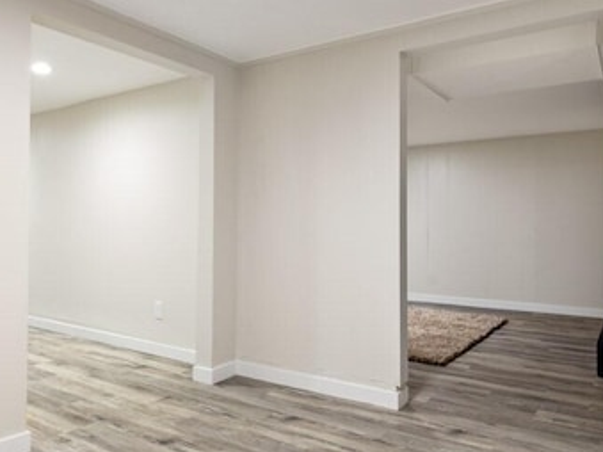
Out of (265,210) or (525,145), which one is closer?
(265,210)

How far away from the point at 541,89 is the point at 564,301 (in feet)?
10.7

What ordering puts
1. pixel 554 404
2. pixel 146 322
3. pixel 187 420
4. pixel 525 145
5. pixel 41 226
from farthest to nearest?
1. pixel 525 145
2. pixel 41 226
3. pixel 146 322
4. pixel 554 404
5. pixel 187 420

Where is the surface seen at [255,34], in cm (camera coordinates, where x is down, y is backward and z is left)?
(-116, -314, 29)

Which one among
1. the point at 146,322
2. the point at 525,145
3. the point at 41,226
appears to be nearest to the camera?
the point at 146,322

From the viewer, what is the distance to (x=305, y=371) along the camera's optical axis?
348 cm

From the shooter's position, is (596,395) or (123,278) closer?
(596,395)

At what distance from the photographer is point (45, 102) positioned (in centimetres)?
459

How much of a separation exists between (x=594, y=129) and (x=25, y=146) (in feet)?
21.5

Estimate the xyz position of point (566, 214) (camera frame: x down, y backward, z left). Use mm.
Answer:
(-145, -6968, -3197)

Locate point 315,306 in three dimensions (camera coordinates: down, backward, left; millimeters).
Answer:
(524, -3440, -75)

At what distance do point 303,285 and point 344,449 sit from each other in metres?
1.17

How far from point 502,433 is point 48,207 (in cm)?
431

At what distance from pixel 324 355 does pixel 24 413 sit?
182cm

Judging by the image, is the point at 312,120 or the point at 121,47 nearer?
the point at 121,47

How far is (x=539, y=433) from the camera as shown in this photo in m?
2.91

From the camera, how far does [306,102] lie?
11.4 ft

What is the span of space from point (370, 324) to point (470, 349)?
197 cm

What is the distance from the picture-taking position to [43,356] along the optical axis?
395 centimetres

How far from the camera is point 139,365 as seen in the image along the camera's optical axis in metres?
3.86

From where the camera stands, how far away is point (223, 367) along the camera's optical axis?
3.58 meters

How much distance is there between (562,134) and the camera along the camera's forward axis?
7037 mm

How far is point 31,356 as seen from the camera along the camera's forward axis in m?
3.93
